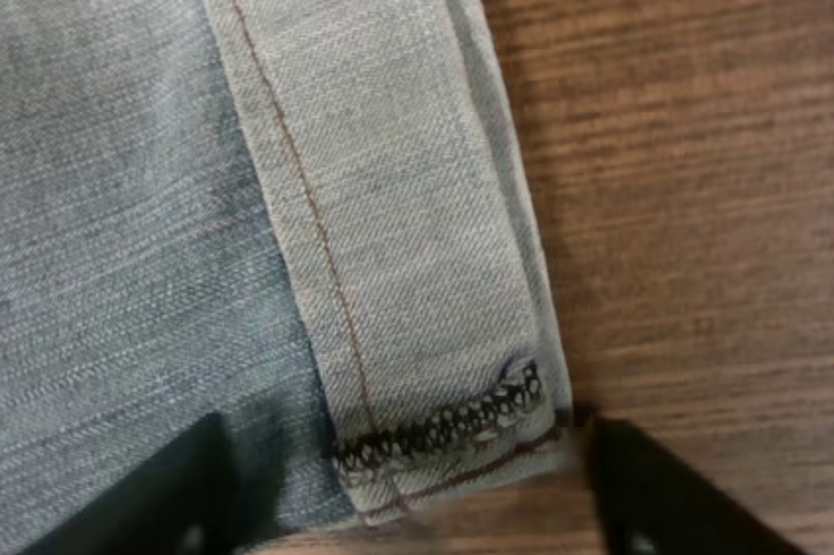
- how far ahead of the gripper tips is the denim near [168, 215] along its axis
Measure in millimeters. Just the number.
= 18
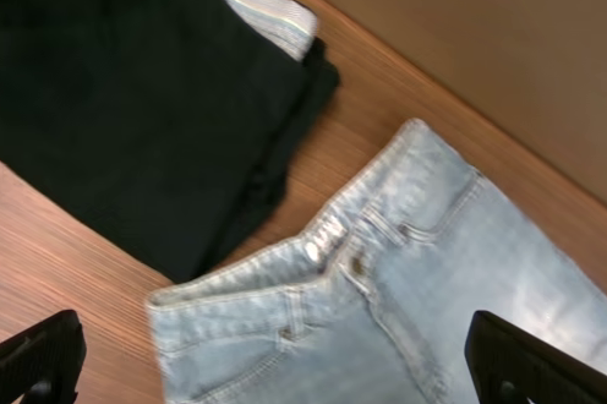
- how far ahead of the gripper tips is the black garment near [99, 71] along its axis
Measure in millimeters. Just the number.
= 264
